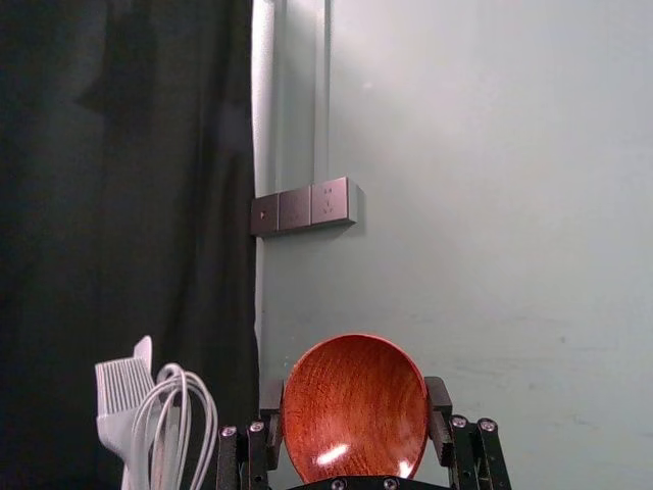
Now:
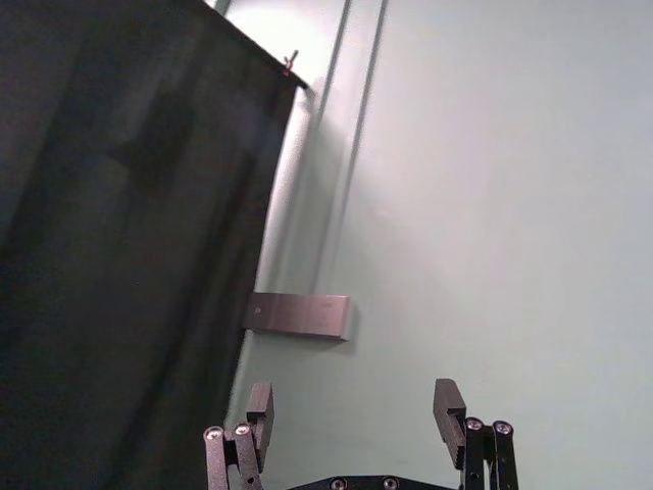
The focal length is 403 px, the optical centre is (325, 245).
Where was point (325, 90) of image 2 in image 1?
out of view
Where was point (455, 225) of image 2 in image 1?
[447, 75]
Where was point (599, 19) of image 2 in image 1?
out of view
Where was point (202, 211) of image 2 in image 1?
[182, 124]
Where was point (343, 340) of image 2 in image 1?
[351, 222]
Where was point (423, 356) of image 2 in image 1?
[434, 217]
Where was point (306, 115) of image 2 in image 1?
[270, 5]
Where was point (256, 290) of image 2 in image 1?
[257, 196]
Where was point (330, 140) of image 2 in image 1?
[299, 23]
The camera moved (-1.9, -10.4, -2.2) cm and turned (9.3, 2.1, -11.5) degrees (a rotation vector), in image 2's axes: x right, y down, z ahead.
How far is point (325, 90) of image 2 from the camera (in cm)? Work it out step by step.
In image 1: out of view, so can't triangulate
Depth by eye ≈ 114.6 cm
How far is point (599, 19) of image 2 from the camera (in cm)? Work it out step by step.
In image 1: out of view, so can't triangulate
Depth by eye ≈ 83.2 cm
